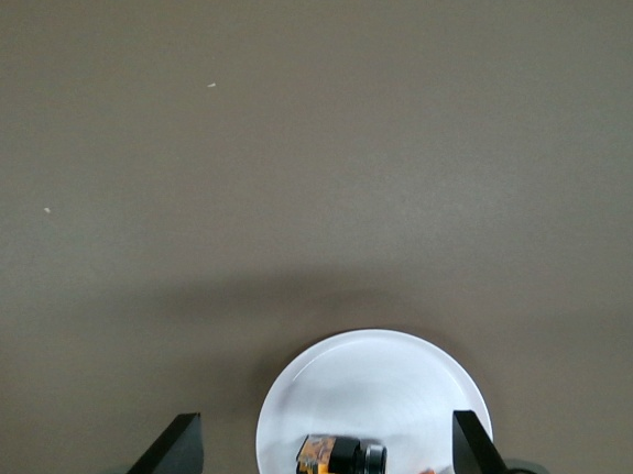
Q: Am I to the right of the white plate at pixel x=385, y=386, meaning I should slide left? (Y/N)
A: N
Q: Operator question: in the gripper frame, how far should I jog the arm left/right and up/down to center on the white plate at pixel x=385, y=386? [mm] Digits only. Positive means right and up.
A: (38, -59)
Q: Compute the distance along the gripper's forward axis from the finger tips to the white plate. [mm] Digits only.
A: 174
